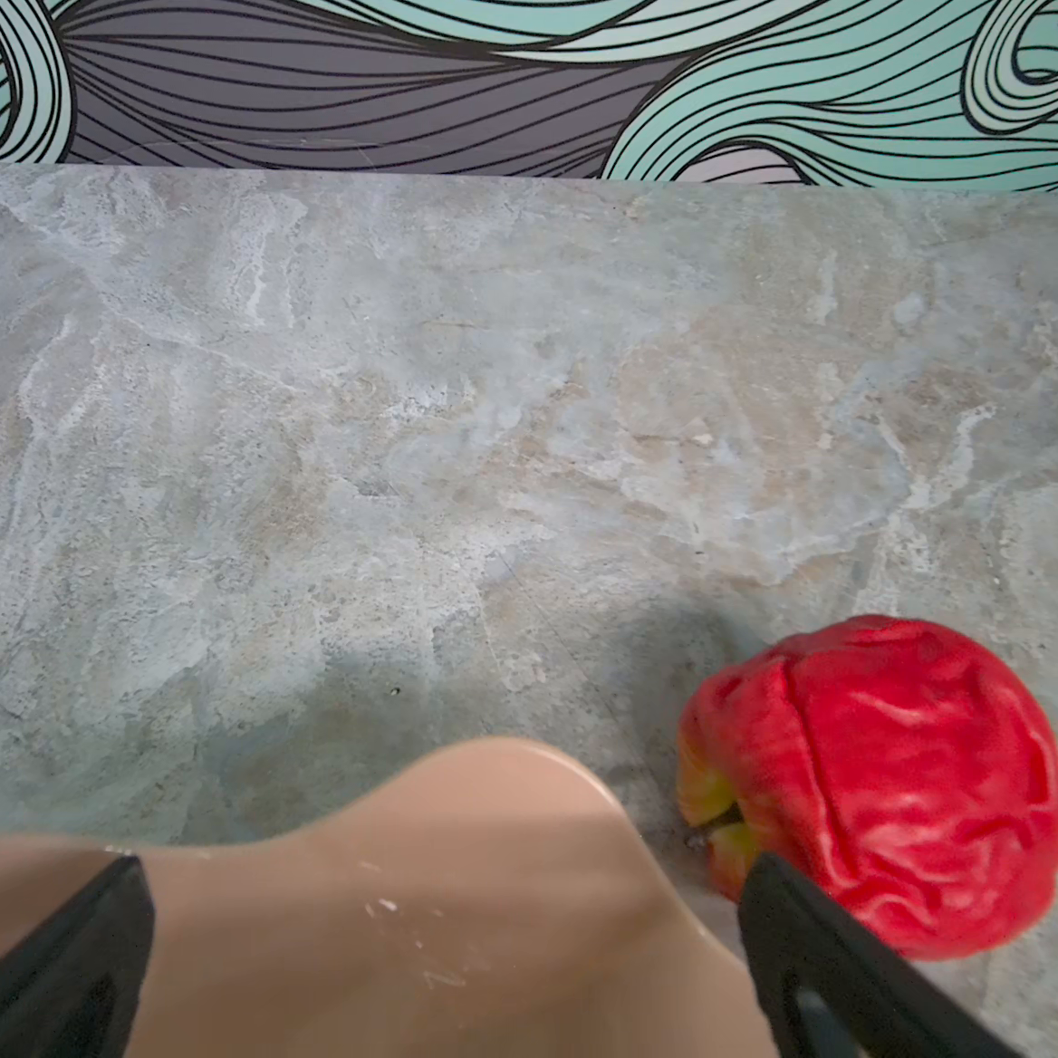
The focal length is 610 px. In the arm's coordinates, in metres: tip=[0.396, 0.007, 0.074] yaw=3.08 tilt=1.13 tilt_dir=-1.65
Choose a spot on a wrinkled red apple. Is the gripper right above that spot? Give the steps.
Wrinkled red apple: pixel (889, 780)
Going straight down, the gripper lands at: (426, 942)
Gap right in the image ~ 0.089 m
Gap up in the image ~ 0.020 m
Image right, in the arm's axes = (cos(yaw), sin(yaw)) = (cos(3.08), sin(3.08)) = (-0.998, 0.062)
Image up, in the arm's axes = (-sin(yaw), cos(yaw)) = (-0.062, -0.998)
Move = gap right * image right + gap up * image up = 0.089 * (-0.998, 0.062) + 0.020 * (-0.062, -0.998) = (-0.090, -0.014) m
Target = tip + move = (0.396, 0.007) + (-0.090, -0.014) = (0.306, -0.007) m
Distance to move = sqrt((-0.090)**2 + (-0.014)**2) = 0.091 m
Lined up (within 0.02 m)? 0.091 >= 0.02, so no
